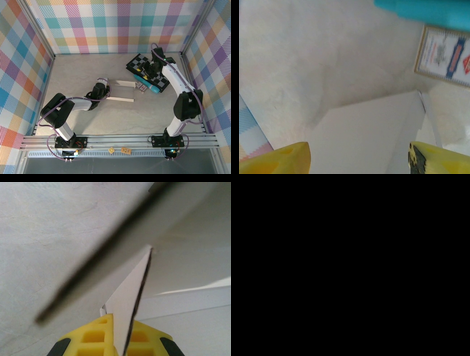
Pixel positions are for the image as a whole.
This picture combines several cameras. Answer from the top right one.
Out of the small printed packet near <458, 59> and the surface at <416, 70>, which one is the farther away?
surface at <416, 70>

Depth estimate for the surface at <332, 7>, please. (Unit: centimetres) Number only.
28.4

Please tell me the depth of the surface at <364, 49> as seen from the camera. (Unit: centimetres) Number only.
27.8

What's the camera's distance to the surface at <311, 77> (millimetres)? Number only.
386

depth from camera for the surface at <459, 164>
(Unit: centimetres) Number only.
7.0

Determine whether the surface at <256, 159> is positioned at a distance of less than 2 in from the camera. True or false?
false

